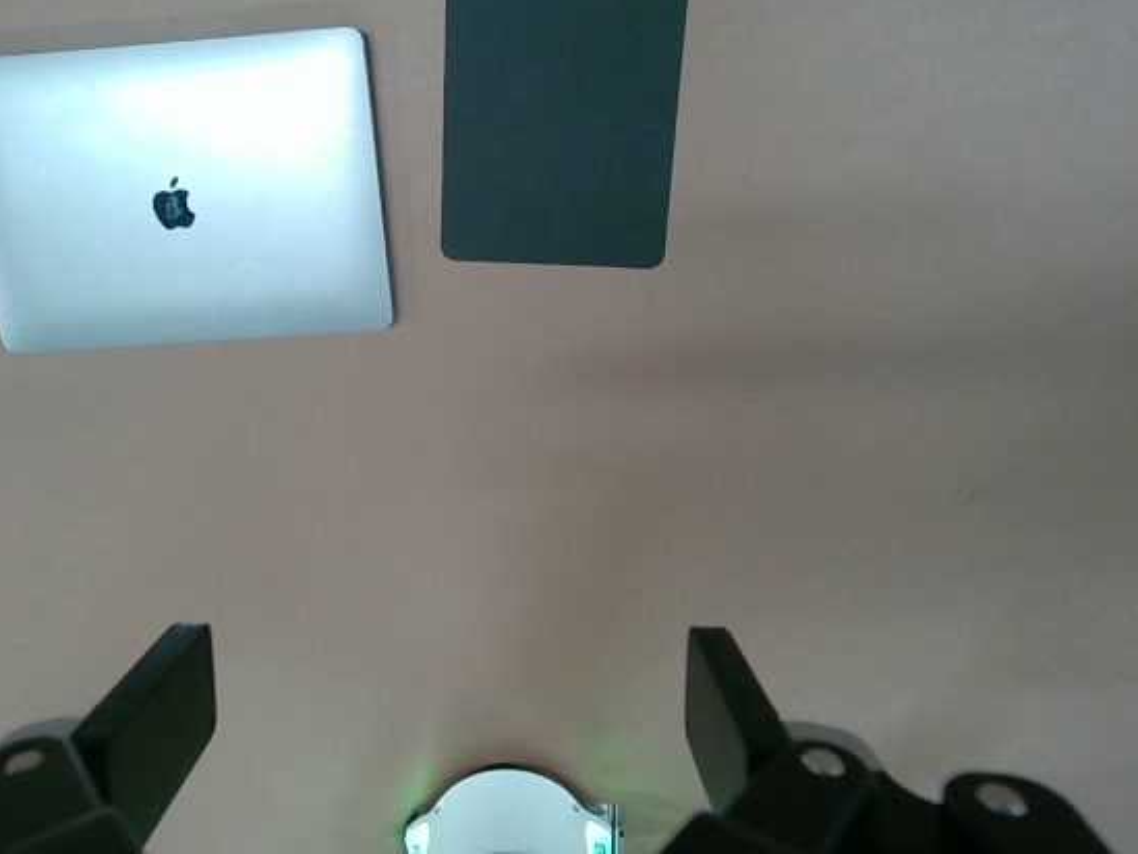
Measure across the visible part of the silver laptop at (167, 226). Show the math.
Physical span ~ 21.3 cm
Endpoints: (152, 44), (177, 341)
Span in pixels = sqrt((177 - 152)**2 + (341 - 44)**2) = 298 px
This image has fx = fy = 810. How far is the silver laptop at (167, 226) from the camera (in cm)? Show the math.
Distance from the camera = focal length * physical span / span in pixels = 810 * 21.3 / 298 = 57.9 cm
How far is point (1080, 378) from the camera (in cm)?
61.3
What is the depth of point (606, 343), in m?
0.614
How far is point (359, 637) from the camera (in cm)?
69.3
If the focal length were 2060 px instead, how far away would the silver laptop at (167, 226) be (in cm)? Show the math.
Distance from the camera = focal length * physical span / span in pixels = 2060 * 21.3 / 298 = 147.2 cm
